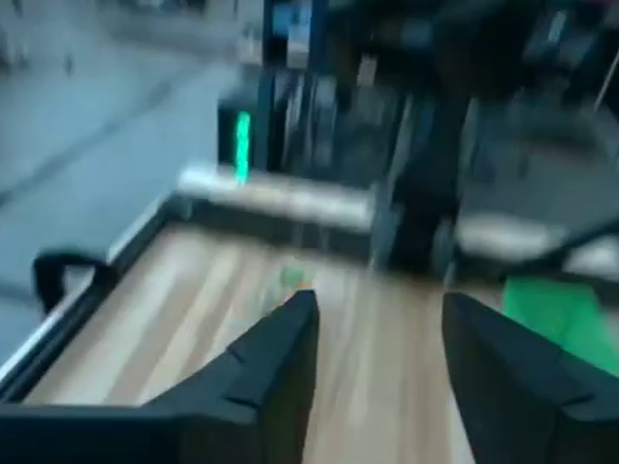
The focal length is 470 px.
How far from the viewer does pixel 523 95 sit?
252 millimetres

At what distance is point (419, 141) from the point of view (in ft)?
1.959

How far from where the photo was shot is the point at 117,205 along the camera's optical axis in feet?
7.467

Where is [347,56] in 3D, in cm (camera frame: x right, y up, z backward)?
(1.8, 8.5, -22.6)

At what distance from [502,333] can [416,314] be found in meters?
0.538

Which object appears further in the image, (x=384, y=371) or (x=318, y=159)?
(x=318, y=159)

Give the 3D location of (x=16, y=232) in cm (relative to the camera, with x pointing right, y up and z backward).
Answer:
(-121.7, -0.3, -202.5)

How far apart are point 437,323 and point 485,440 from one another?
20.98 inches

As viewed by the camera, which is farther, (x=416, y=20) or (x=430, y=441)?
(x=430, y=441)

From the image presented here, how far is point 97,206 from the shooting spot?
2.248 meters

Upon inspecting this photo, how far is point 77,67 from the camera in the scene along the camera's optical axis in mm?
3724

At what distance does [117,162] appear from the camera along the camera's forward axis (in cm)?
262.1

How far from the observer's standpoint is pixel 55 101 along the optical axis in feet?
10.371

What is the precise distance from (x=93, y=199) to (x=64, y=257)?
1.891 meters

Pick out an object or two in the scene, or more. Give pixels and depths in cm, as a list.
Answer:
- green basket [557,317]: 57.8 cm

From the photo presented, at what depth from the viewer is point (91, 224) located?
2.134m

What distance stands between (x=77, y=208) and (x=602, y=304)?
7.145 feet

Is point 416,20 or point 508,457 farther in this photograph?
point 416,20
